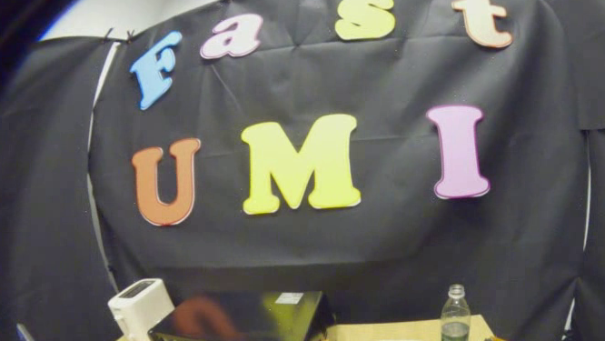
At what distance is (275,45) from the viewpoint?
90.6 cm

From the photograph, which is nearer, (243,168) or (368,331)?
(368,331)

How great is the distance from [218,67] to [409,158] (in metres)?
0.73

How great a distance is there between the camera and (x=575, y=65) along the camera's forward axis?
55.4 cm

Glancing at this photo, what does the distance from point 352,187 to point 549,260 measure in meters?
0.65

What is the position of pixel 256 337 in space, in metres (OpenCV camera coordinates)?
(-0.099, 0.302, 0.415)

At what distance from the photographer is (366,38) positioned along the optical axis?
2.708 ft

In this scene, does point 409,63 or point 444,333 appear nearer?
point 444,333

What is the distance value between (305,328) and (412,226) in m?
0.45

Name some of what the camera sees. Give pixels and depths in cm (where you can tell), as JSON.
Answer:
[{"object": "water bottle", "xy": [455, 337]}, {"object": "oven", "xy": [236, 333], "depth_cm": 43.8}]

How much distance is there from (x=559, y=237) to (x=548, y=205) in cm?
12.1

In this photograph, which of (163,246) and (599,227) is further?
(163,246)

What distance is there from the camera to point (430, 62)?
752mm

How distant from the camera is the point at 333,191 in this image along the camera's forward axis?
32.40 inches

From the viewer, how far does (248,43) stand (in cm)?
92.4

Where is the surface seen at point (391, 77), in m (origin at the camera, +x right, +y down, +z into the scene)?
(0.236, -0.317, 0.796)

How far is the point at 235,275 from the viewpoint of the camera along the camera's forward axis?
849 millimetres

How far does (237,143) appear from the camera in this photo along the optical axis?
3.009 ft
